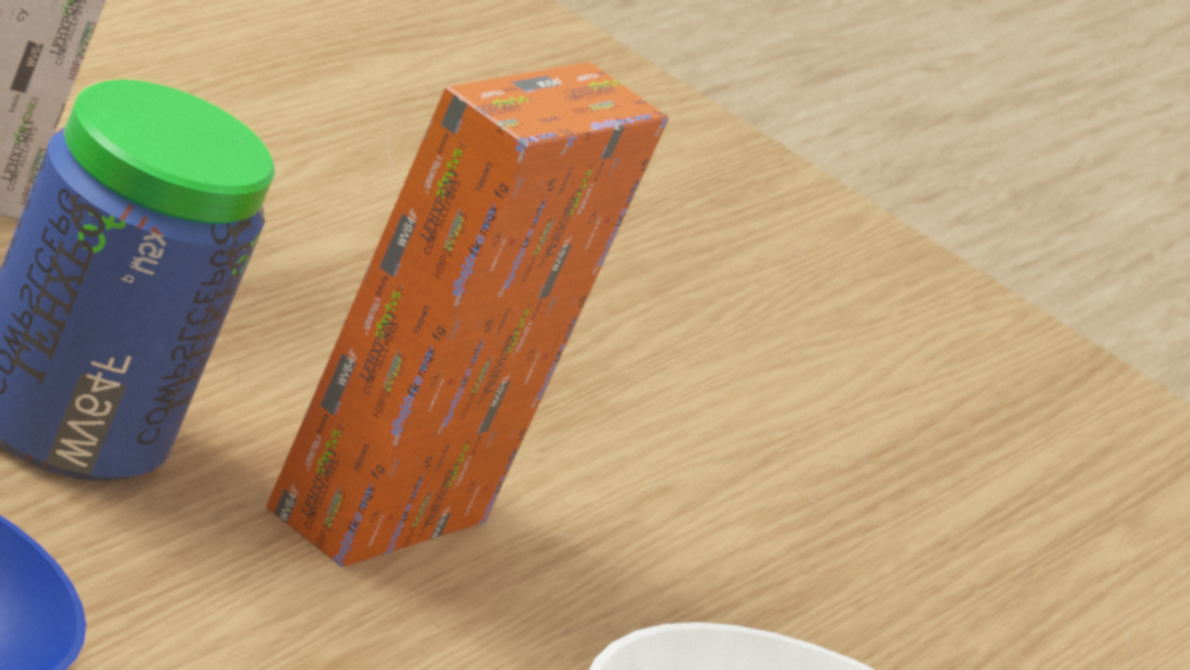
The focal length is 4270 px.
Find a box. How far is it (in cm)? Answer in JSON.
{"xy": [465, 309], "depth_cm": 143.3}
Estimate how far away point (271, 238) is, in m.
1.674
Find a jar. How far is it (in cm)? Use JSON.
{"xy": [124, 276], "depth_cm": 141.2}
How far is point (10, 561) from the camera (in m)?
1.345
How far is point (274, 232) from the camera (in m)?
1.680
